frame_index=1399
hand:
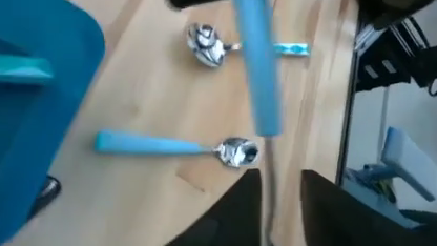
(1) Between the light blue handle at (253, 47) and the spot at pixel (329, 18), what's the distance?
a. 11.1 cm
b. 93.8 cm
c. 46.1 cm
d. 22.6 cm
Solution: c.
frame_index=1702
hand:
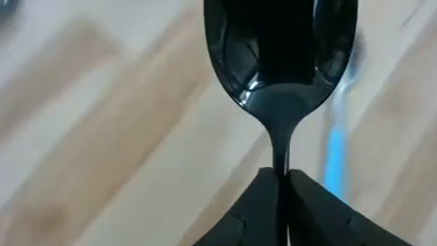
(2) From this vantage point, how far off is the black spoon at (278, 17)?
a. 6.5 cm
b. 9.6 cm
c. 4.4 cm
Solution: b.
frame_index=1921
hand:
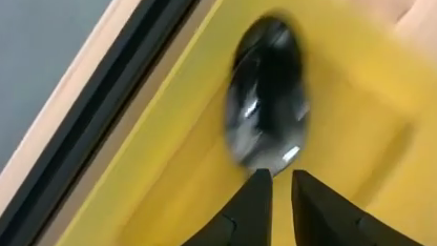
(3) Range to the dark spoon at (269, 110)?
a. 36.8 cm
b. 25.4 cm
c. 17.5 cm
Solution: c.
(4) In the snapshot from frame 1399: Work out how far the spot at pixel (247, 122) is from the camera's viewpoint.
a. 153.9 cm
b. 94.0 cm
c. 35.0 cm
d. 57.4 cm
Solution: c.
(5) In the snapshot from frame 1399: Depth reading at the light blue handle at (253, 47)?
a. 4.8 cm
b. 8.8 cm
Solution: b.
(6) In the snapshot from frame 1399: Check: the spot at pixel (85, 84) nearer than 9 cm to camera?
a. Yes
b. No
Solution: b.
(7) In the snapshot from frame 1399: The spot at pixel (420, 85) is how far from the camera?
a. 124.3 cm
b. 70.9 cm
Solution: b.
